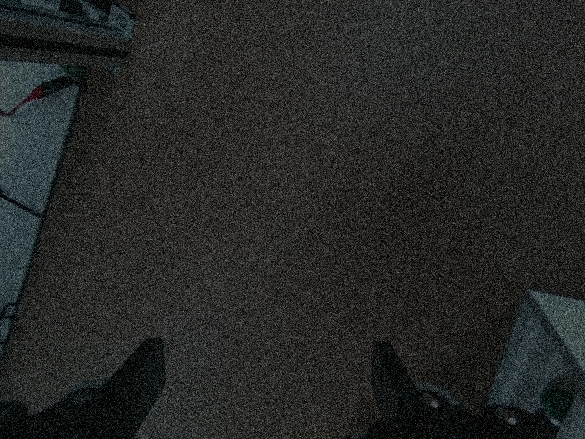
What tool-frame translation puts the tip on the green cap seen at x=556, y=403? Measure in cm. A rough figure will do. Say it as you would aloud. thirty-one centimetres right, eighteen centimetres down, twenty-two centimetres forward
